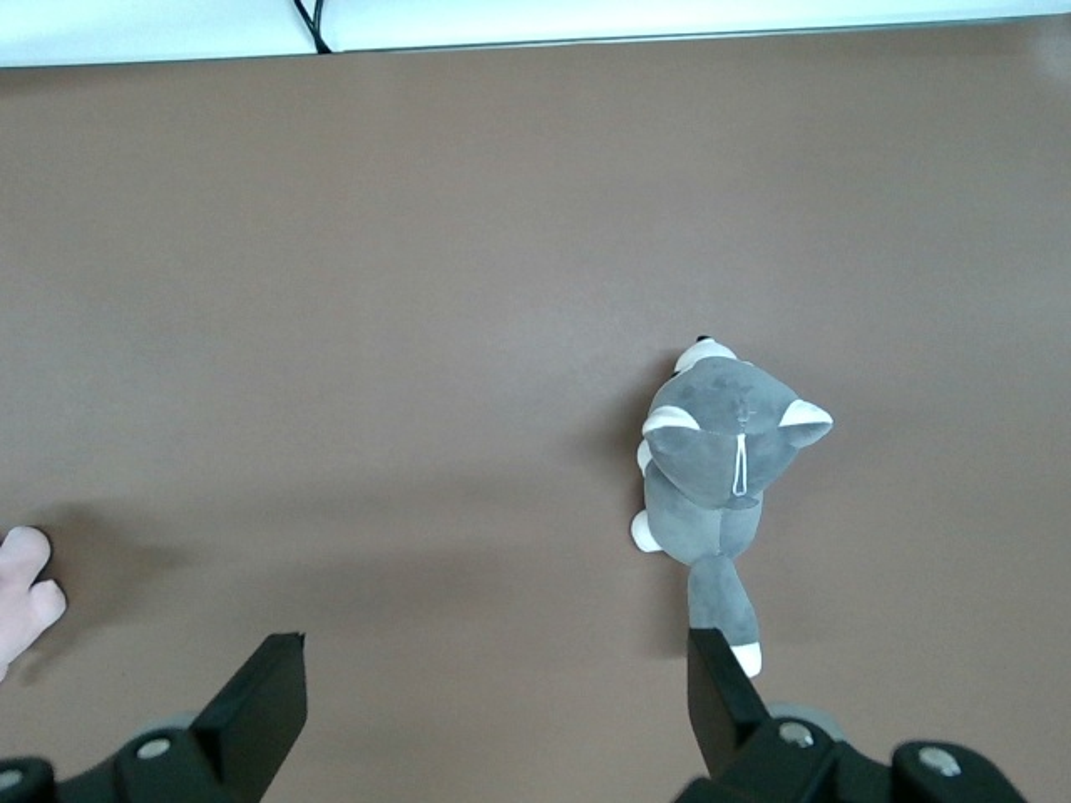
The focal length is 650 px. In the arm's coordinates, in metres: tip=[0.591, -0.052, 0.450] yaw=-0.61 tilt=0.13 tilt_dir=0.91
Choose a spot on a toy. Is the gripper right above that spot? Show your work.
Toy: at (727, 427)
Spot straight below the gripper: (521, 471)
Error right in the picture ≈ 0.151 m
Error up in the picture ≈ 0.044 m
Picture right, in the arm's axes = (cos(yaw), sin(yaw)) = (cos(-0.61), sin(-0.61)) = (0.820, -0.573)
Picture up, in the arm's axes = (-sin(yaw), cos(yaw)) = (0.573, 0.820)
Move = error right × picture right + error up × picture up = 0.151 × (0.820, -0.573) + 0.044 × (0.573, 0.820) = (0.149, -0.050) m
New position = tip + move = (0.591, -0.052) + (0.149, -0.050) = (0.740, -0.102) m
Length of the move = √(0.149² + (-0.050)²) = 0.157 m
Lined up (within 0.02 m)? 0.157 ≥ 0.02, so no
